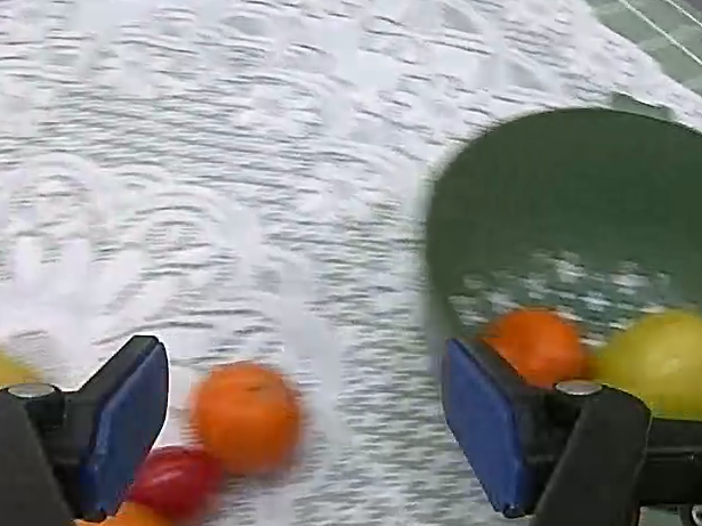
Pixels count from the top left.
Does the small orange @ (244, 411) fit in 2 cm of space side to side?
Nope.
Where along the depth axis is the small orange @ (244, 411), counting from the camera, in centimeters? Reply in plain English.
It's 29.9 cm away.
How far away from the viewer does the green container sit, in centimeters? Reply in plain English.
Looks like 39.7 cm.
